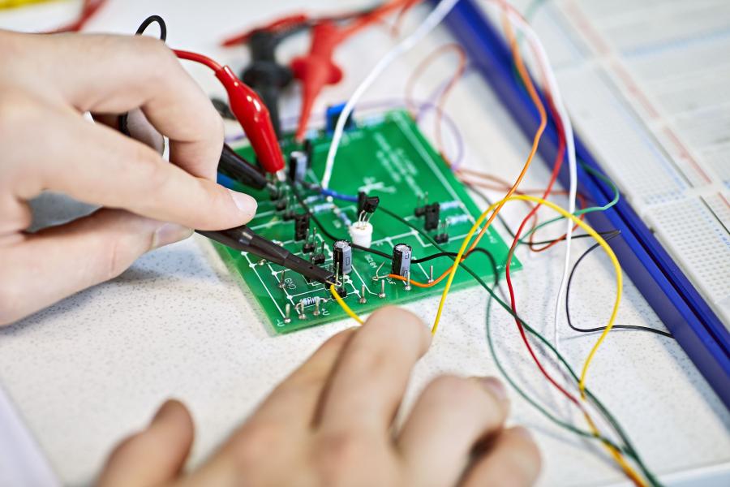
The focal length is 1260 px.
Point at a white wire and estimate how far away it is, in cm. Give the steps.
Position in the image: (570, 152)
Opposite edges: (514, 11), (558, 350)
Span in pixels = sqrt((558 - 514)**2 + (350 - 11)**2) = 342 px
Real span ~ 12.0 cm
Depth = focal length * real span / span in pixels = 1260 * 12.0 / 342 = 44.2 cm
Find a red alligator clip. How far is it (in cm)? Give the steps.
Position in the image: (247, 114)
Opposite edges: (187, 51), (285, 176)
Span in pixels = sqrt((285 - 187)**2 + (176 - 51)**2) = 159 px
Real span ~ 5.0 cm
Depth = focal length * real span / span in pixels = 1260 * 5.0 / 159 = 39.6 cm
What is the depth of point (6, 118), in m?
0.327
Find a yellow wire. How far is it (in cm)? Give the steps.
Position in the image: (577, 222)
Opposite edges: (470, 232), (617, 308)
Span in pixels = sqrt((617 - 470)**2 + (308 - 232)**2) = 165 px
Real span ~ 5.0 cm
Depth = focal length * real span / span in pixels = 1260 * 5.0 / 165 = 38.2 cm
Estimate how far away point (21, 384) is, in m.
0.357
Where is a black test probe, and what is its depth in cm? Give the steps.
Position in the image: (268, 252)
Opposite edges: (197, 230), (333, 278)
Span in pixels = sqrt((333 - 197)**2 + (278 - 230)**2) = 144 px
Real span ~ 4.3 cm
Depth = focal length * real span / span in pixels = 1260 * 4.3 / 144 = 37.6 cm
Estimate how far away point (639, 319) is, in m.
0.386
